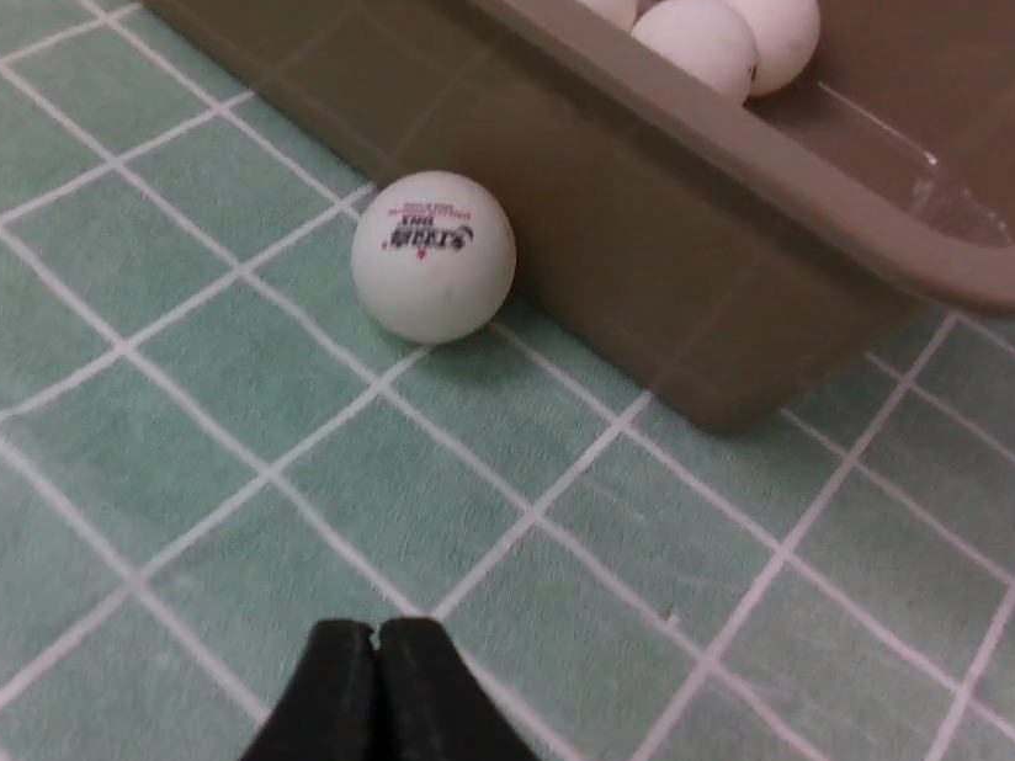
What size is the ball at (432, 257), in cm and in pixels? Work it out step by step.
Real size ~ 4.0 cm
Edges: (406, 178), (460, 338)
Size in the image = sqrt((460 - 406)**2 + (338 - 178)**2) = 169 px
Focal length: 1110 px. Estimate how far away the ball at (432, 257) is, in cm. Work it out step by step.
Distance from the camera = focal length * real size / size in the image = 1110 * 4.0 / 169 = 26.3 cm
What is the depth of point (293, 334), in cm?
28.3
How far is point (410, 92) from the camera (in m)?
0.28
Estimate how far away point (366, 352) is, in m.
0.28
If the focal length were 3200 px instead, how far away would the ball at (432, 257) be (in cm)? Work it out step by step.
Distance from the camera = focal length * real size / size in the image = 3200 * 4.0 / 169 = 75.7 cm
